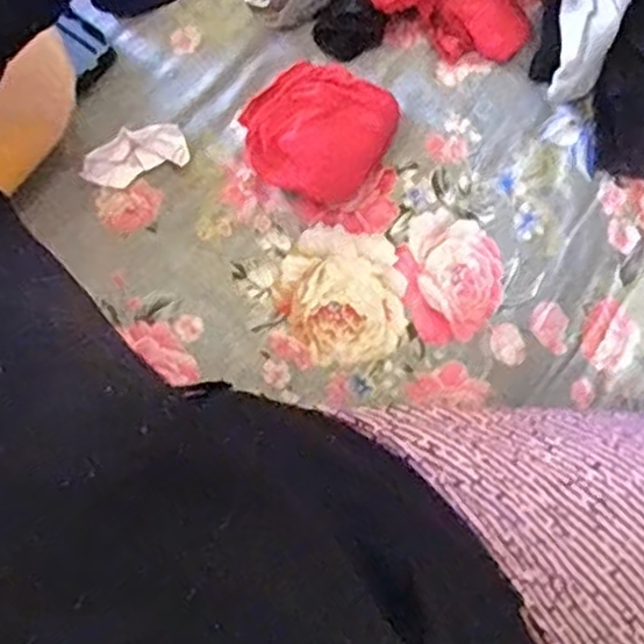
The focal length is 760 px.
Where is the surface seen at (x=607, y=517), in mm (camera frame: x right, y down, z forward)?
(159, 109, 412)

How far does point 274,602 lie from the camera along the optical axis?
305 millimetres

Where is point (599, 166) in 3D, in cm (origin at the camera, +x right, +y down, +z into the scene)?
(20.4, -11.4, 53.1)

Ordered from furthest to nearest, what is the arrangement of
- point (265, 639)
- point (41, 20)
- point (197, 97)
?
point (197, 97) > point (265, 639) > point (41, 20)

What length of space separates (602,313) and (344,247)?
194mm

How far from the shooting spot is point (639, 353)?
52.0 cm

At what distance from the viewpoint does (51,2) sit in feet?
0.817

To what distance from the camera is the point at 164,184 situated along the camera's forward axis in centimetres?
59.7

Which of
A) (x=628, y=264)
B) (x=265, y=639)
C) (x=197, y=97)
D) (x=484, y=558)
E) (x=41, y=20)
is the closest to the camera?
(x=41, y=20)

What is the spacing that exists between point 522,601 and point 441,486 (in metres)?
0.073

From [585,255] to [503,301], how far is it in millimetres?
68

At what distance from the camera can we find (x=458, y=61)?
55.7 centimetres

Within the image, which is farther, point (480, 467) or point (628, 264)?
point (628, 264)

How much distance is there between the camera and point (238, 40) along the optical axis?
61.0cm

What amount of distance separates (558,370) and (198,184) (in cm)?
30.2

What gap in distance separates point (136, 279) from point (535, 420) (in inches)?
12.03

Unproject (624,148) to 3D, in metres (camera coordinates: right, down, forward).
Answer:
(0.223, -0.128, 0.528)

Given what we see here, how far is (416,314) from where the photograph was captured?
0.547 meters

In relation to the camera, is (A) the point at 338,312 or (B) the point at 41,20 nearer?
(B) the point at 41,20

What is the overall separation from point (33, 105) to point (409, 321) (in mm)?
277

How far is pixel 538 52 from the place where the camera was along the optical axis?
541mm

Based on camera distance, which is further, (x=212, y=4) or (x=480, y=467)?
(x=212, y=4)

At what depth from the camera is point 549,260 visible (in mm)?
529
